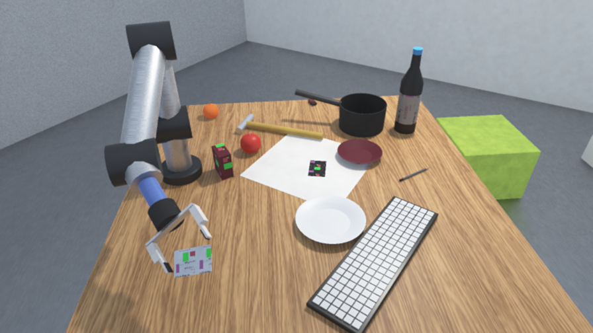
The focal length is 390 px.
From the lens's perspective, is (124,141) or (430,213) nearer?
(124,141)

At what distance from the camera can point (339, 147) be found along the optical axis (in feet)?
4.280

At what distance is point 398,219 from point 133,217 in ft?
2.354

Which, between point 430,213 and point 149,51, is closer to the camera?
point 149,51

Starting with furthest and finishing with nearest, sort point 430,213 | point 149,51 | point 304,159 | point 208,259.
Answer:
point 304,159, point 430,213, point 149,51, point 208,259

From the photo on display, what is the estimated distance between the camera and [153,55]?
966mm

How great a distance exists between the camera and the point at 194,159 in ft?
4.037

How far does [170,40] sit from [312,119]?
2.163 ft

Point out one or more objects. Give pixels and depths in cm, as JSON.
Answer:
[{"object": "hammer", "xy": [276, 129], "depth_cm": 140.8}, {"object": "keyboard", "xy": [372, 266], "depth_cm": 89.8}, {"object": "box", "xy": [222, 161], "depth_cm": 116.2}, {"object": "plate", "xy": [359, 151], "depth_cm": 130.9}]

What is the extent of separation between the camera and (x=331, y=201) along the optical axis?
109.0 centimetres

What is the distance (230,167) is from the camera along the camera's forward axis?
1.187 meters

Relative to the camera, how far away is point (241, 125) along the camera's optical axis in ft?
4.650

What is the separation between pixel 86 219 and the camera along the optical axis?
2.382 meters

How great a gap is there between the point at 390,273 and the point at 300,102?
3.011 feet

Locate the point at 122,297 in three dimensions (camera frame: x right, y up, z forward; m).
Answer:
(-0.385, -0.290, 0.859)

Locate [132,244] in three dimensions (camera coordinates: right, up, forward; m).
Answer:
(-0.416, -0.199, 0.986)

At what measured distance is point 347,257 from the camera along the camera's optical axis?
0.922 meters

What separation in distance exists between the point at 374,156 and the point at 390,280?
504 millimetres
